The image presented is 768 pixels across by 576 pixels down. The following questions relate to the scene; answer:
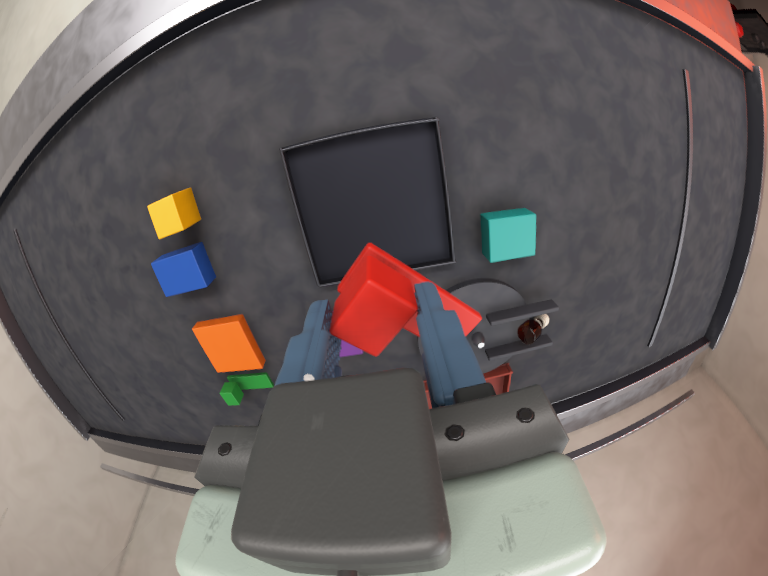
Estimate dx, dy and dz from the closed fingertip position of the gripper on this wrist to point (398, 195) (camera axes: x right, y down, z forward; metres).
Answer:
(0.022, -0.129, 0.201)

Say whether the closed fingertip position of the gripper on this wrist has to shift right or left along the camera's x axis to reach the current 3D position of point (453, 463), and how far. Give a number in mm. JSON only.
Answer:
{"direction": "right", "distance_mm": 19}

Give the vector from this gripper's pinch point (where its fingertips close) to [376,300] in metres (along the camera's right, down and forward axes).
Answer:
(0.001, -0.008, -0.028)

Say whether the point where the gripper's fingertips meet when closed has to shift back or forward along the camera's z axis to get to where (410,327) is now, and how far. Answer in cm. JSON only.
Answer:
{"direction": "forward", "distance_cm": 3.0}

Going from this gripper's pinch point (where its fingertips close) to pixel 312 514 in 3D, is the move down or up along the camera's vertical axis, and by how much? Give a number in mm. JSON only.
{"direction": "down", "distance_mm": 17}

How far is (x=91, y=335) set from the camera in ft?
1.484

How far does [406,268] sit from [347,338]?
55 millimetres

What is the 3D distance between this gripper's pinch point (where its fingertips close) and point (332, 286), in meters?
0.271

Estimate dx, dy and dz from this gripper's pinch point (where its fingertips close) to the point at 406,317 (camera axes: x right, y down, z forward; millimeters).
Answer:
(15, 0, -24)

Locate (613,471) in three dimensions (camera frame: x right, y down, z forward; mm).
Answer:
(1959, 1566, 1648)

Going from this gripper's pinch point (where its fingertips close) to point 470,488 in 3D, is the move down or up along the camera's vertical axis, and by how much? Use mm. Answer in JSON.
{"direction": "down", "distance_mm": 27}

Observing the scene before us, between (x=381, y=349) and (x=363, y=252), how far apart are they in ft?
0.180

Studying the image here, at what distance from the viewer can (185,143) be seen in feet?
1.005

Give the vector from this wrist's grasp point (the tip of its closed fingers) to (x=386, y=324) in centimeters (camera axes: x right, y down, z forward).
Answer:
(0.6, 0.3, -2.2)

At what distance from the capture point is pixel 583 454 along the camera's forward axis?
637 mm

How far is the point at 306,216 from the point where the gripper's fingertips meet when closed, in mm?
252

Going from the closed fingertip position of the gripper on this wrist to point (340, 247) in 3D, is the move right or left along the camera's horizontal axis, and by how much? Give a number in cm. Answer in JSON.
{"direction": "left", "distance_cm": 5.3}

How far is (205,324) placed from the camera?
0.426 m

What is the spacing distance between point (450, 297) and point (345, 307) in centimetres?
7.4

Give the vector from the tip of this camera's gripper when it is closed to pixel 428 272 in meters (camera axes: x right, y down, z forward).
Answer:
(0.067, -0.035, 0.258)
